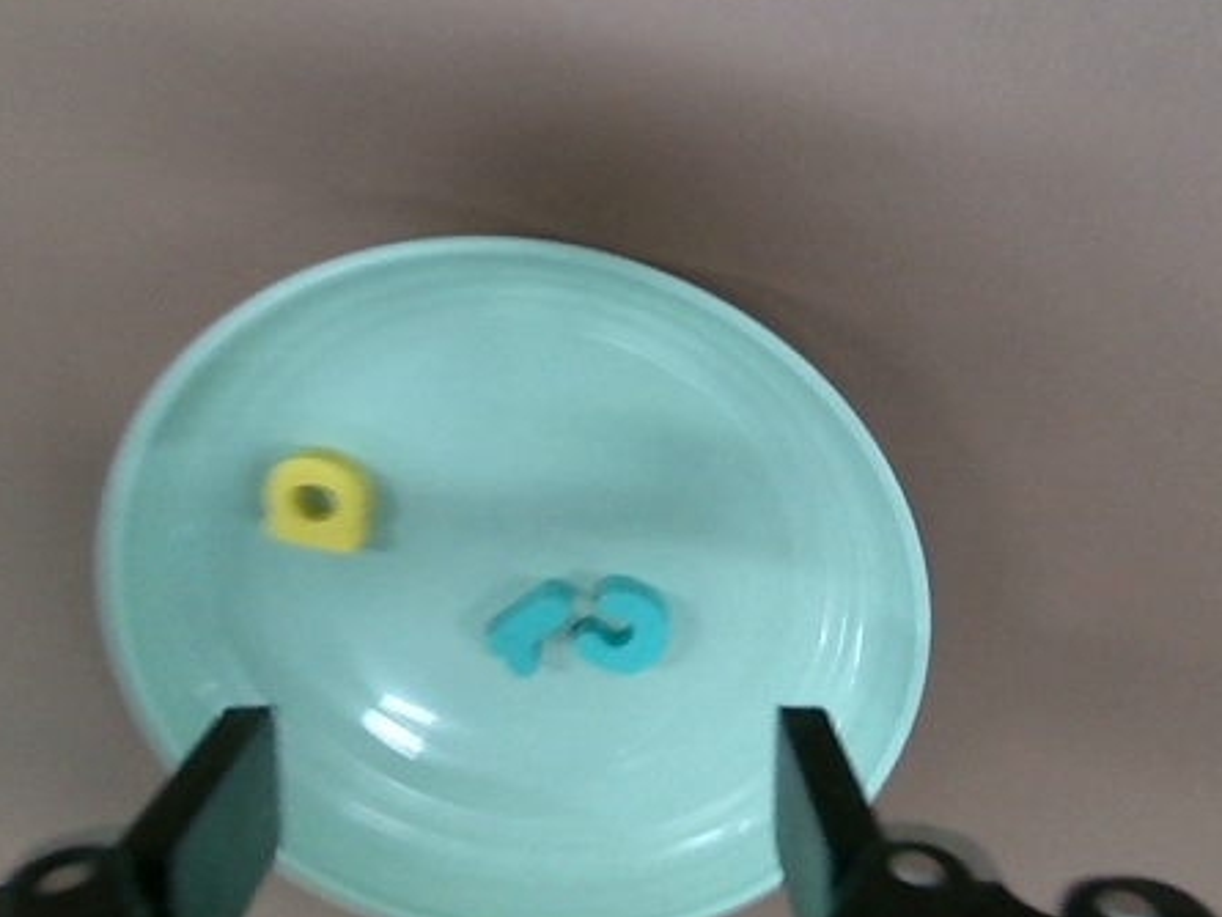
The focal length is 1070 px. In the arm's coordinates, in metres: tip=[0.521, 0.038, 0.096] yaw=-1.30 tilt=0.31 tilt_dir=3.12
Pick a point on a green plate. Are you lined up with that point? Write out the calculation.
Green plate: pixel (805, 470)
Going straight down, the gripper lands at: (588, 442)
Gap right in the image ≈ 0.052 m
Gap up in the image ≈ -0.003 m
Image right, in the arm's axes = (cos(yaw), sin(yaw)) = (cos(-1.30), sin(-1.30)) = (0.267, -0.964)
Image up, in the arm's axes = (-sin(yaw), cos(yaw)) = (0.964, 0.267)
Move = gap right · image right + gap up · image up = 0.052 · (0.267, -0.964) + (-0.003) · (0.964, 0.267) = (0.011, -0.051) m
New position = tip + move = (0.521, 0.038) + (0.011, -0.051) = (0.532, -0.013) m
Length of the move = √(0.011² + (-0.051)²) = 0.052 m
Lined up (within 0.02 m)? 0.052 ≥ 0.02, so no
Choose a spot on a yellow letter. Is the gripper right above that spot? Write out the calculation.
Yellow letter: pixel (317, 501)
Going straight down, the gripper lands at: (588, 442)
Gap right in the image ≈ -0.069 m
Gap up in the image ≈ -0.016 m
Image right, in the arm's axes = (cos(yaw), sin(yaw)) = (cos(-1.30), sin(-1.30)) = (0.267, -0.964)
Image up, in the arm's axes = (-sin(yaw), cos(yaw)) = (0.964, 0.267)
Move = gap right · image right + gap up · image up = -0.069 · (0.267, -0.964) + (-0.016) · (0.964, 0.267) = (-0.034, 0.062) m
New position = tip + move = (0.521, 0.038) + (-0.034, 0.062) = (0.487, 0.100) m
Length of the move = √((-0.034)² + 0.062²) = 0.071 m
Lined up (within 0.02 m)? 0.071 ≥ 0.02, so no
